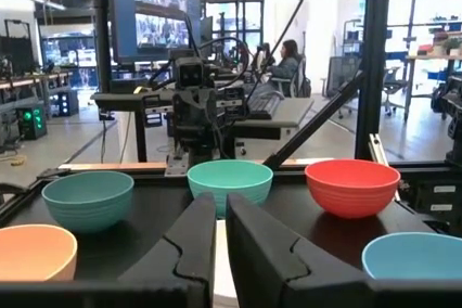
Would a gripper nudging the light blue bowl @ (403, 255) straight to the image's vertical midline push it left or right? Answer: left
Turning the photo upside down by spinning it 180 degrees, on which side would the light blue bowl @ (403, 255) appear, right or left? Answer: left
